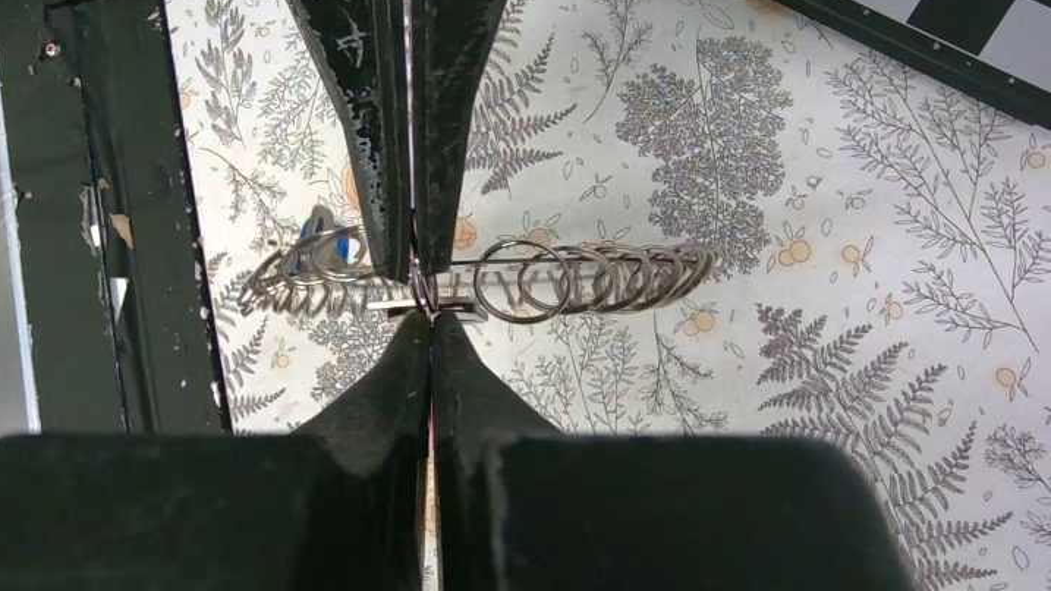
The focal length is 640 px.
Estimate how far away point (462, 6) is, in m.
0.092
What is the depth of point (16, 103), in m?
0.413
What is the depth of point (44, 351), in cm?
39.2
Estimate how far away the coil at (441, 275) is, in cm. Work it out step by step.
Real size ≈ 24.2 cm
Opposite edges: (256, 269), (697, 284)
Size in the image = √((697 - 256)² + (284 - 269)²) = 441 px
Distance from the camera = focal length × real size / size in the image = 640 × 24.2 / 441 = 35.1 cm
